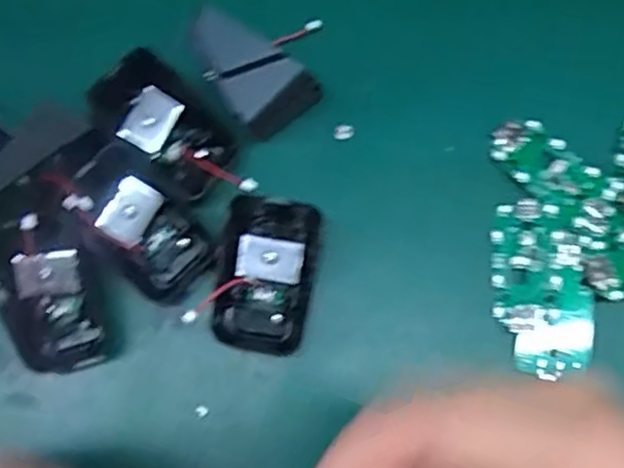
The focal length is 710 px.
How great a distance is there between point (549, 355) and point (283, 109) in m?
0.17

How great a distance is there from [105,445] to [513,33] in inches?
12.83

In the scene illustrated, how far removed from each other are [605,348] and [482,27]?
0.20 metres

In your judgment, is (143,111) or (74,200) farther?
(143,111)

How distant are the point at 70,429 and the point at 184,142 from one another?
0.15m

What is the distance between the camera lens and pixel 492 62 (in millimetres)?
438

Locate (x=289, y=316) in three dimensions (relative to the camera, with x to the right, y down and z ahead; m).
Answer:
(-0.011, 0.039, 0.334)

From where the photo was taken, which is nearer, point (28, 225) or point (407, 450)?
point (407, 450)

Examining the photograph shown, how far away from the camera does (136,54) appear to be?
332 millimetres

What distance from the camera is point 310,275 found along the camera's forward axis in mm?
333

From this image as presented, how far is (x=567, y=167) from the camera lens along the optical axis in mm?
359

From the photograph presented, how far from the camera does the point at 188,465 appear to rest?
327mm

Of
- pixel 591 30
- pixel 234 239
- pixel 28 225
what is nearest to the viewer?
pixel 28 225

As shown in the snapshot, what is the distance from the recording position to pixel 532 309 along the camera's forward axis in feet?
1.12

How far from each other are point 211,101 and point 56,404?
160 mm

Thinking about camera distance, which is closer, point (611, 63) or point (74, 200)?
point (74, 200)

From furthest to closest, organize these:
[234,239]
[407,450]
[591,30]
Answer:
[591,30] → [234,239] → [407,450]

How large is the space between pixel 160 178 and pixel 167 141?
2.0 cm

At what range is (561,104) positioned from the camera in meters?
0.44

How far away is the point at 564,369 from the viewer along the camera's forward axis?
0.34m

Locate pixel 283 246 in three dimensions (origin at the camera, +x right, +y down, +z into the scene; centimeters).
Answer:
(-1.3, 0.6, 33.3)

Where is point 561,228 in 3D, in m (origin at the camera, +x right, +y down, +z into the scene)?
(0.120, -0.003, 0.347)

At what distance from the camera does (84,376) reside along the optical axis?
0.34 meters
